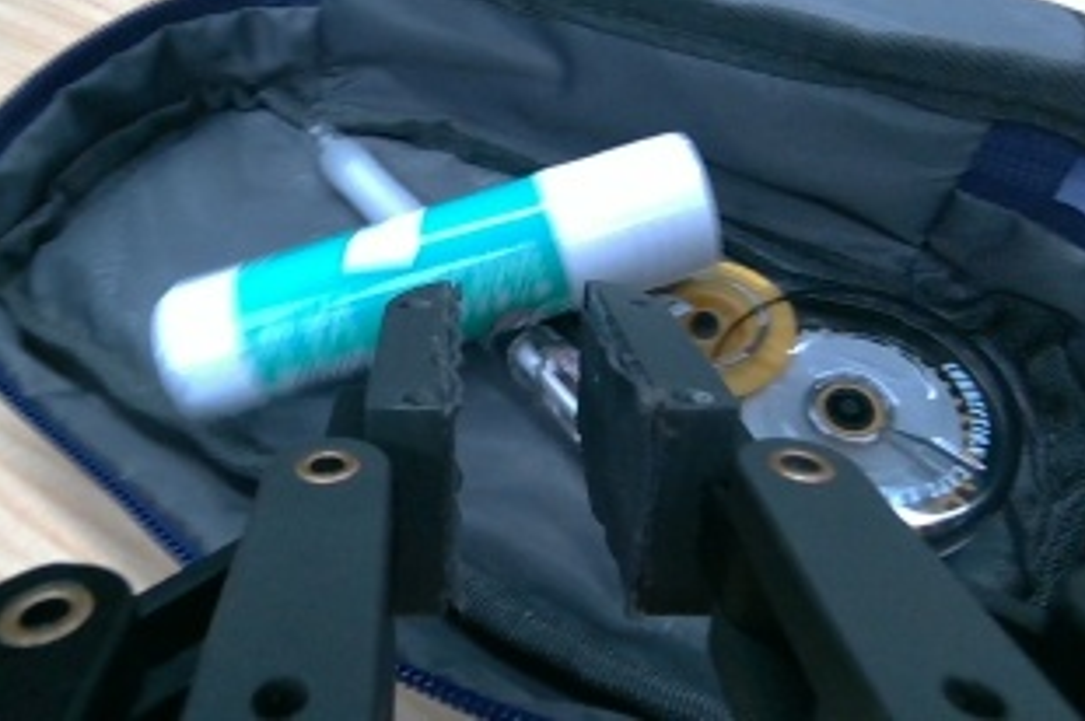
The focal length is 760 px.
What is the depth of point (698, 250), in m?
0.135
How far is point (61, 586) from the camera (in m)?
0.058
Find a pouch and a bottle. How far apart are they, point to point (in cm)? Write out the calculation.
Pouch: at (929, 120), depth: about 12.8 cm
Bottle: at (264, 327), depth: about 13.2 cm
Gap in the image plane: about 11.9 cm
Depth gap = 13.2 - 12.8 = 0.4 cm
Distance = sqrt(gap in the image plane^2 + depth gap^2) = sqrt(11.9^2 + 0.4^2) = 11.9 cm
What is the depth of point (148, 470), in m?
0.141
